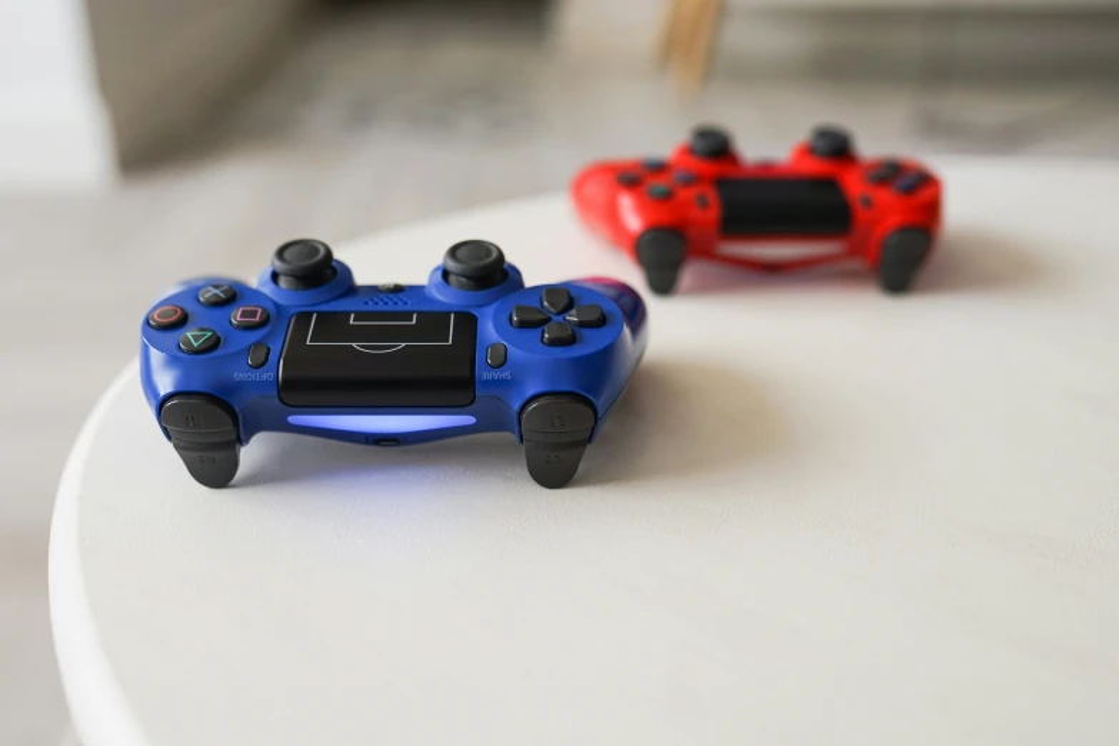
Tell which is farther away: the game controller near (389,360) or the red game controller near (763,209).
red game controller
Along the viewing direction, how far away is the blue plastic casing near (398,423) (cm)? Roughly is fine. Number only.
54
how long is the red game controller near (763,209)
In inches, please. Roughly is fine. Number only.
6
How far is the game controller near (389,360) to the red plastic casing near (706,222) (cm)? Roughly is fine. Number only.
19
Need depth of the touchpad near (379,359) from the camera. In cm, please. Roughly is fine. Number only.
53
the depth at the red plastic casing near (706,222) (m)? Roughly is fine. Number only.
0.67
